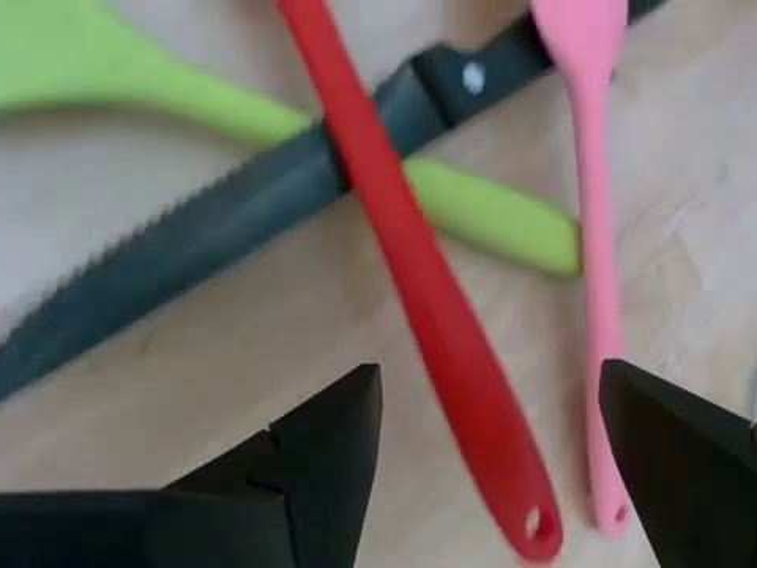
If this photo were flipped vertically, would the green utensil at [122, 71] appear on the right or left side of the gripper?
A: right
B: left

B: left

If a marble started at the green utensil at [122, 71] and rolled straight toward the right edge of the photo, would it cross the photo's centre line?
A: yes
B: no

A: yes

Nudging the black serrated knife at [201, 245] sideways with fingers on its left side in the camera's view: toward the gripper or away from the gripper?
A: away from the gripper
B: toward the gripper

B: toward the gripper

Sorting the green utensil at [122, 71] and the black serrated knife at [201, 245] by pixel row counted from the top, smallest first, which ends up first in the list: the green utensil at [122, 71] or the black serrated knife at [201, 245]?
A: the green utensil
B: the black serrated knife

A: the green utensil

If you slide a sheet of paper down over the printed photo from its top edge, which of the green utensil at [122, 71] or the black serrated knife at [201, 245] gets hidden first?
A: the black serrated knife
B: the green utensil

B: the green utensil

